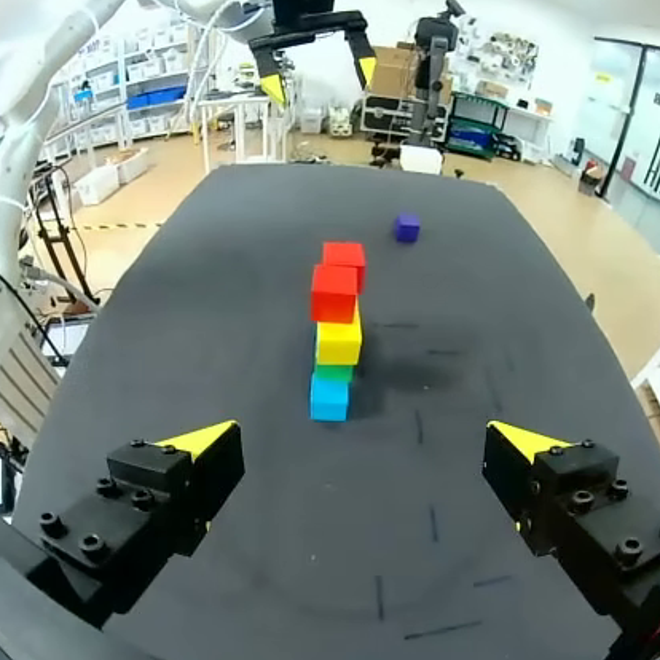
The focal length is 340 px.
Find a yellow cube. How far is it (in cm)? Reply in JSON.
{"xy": [338, 340], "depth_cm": 23.2}
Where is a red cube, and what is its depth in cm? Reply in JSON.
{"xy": [335, 284], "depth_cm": 22.8}
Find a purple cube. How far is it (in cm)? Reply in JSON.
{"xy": [405, 225], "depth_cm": 48.7}
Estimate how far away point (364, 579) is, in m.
0.181
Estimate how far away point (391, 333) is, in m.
0.361
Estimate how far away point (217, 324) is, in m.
0.339
